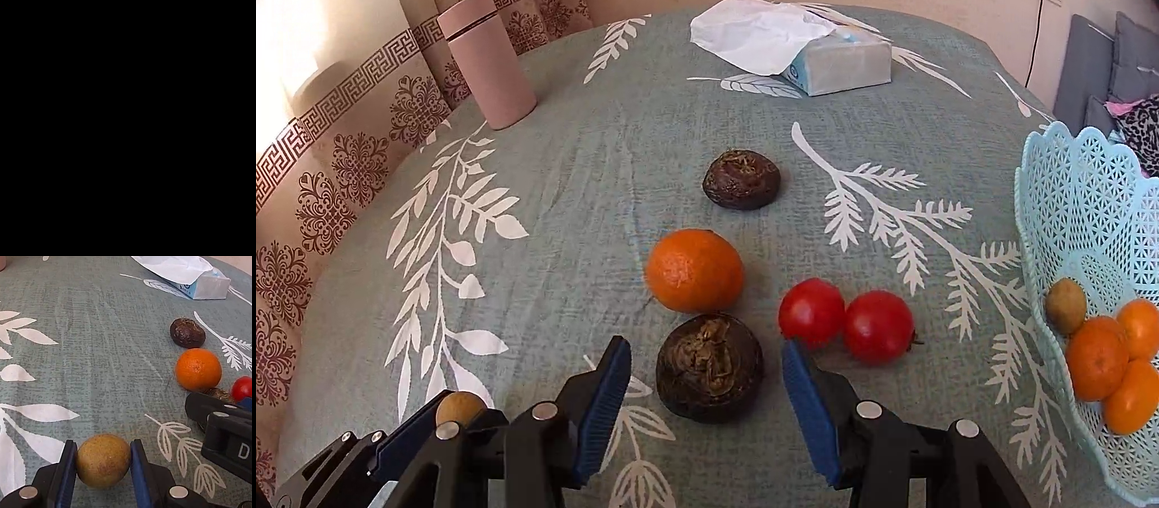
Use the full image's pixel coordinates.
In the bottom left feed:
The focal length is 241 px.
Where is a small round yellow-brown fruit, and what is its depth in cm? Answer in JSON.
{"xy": [102, 466], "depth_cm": 10.7}
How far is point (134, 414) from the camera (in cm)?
17.1
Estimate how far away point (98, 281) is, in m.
0.310
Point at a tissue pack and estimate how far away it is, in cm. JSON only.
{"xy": [184, 269], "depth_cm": 30.5}
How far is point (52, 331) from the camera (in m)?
0.223
